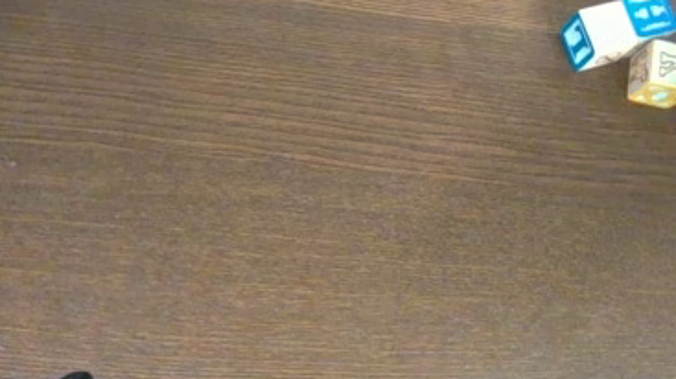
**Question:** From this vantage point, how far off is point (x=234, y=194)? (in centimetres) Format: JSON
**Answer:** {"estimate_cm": 35.6}

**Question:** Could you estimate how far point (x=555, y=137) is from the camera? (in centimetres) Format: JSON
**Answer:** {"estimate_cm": 37.1}

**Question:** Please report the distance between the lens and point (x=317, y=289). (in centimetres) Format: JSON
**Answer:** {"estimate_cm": 34.5}

